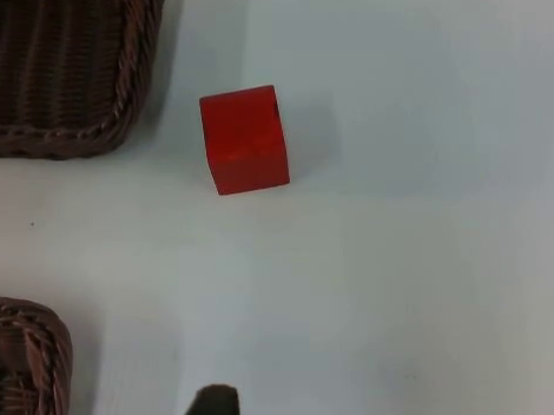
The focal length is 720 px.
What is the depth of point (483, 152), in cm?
48.2
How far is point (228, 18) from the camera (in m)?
0.55
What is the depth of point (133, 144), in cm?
50.9
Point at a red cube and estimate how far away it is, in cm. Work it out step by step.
Location: (246, 157)
Endpoints: (235, 93), (253, 189)
Size in the image = sqrt((253 - 235)^2 + (189 - 93)^2) = 98 px
Actual size ≈ 6.4 cm
Distance = focal length * actual size / size in the image = 720 * 6.4 / 98 = 47.0 cm
